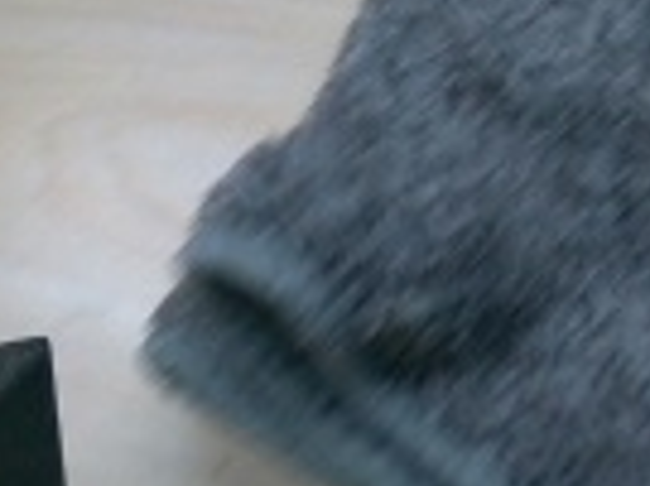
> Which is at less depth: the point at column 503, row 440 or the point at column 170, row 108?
point at column 503, row 440
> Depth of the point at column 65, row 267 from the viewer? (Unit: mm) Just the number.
187
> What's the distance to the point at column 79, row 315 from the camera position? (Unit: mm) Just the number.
181
